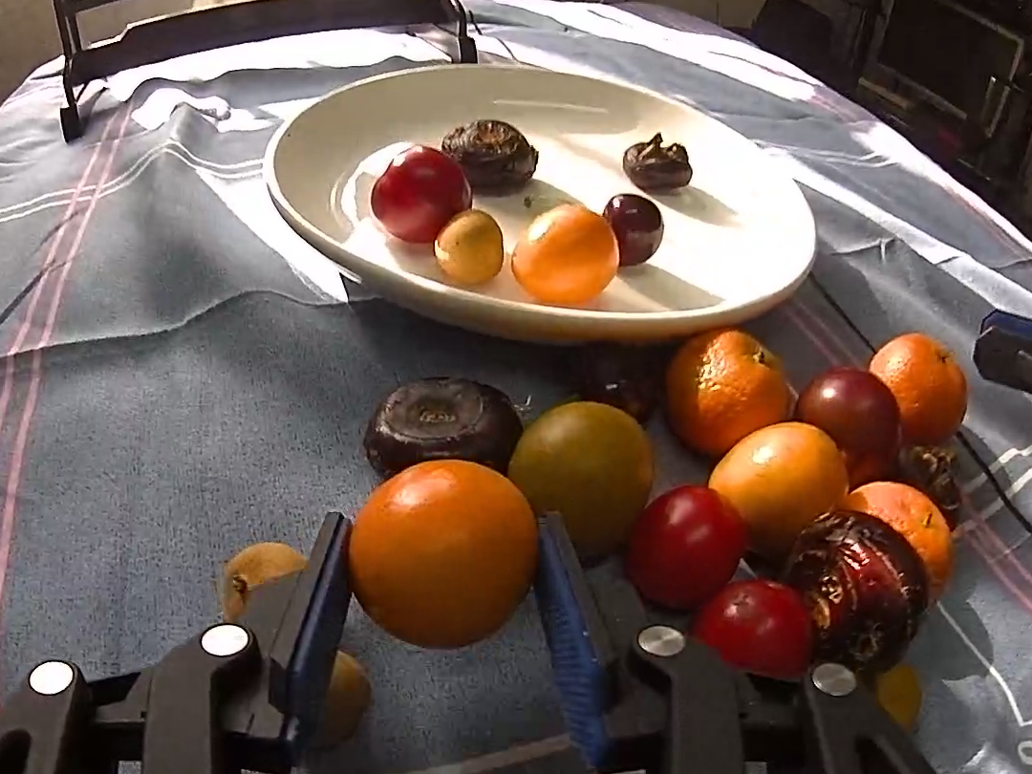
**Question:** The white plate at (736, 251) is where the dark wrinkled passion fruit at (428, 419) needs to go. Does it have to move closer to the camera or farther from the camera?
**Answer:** Farther.

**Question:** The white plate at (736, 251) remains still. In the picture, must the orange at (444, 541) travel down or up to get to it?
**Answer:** Up.

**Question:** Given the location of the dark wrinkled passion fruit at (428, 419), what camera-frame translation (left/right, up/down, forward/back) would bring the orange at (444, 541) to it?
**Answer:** Left: 0.4 cm, up: 1.8 cm, forward: 5.7 cm.

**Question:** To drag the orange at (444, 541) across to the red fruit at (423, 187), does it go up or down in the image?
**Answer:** Up.

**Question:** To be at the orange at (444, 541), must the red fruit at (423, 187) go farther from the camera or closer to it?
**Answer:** Closer.

